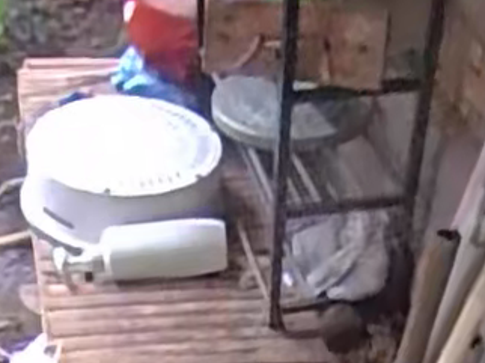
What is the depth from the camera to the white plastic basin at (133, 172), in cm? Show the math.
Edges: (25, 174), (220, 174)
Actual span across the view ≈ 30.9 cm
Apparent span = 220 − 25 = 195 px
Focal length ≈ 930 px
Distance from the camera = focal length × actual span / apparent span = 930 × 30.9 / 195 = 147.4 cm
